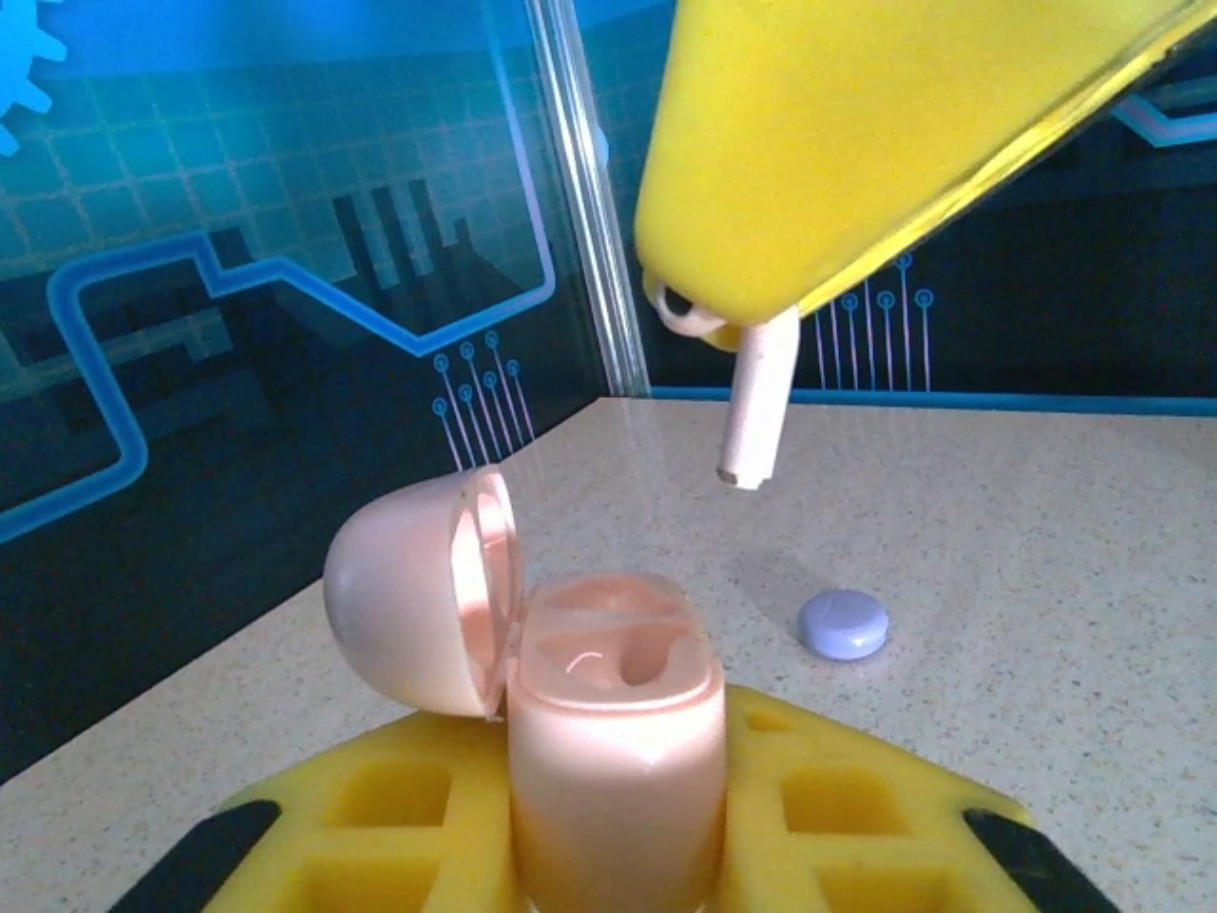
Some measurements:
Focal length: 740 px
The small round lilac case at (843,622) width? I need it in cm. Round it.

about 5 cm

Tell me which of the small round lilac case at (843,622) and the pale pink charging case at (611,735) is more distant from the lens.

the small round lilac case

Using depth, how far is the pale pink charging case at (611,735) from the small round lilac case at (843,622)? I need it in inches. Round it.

about 15 in

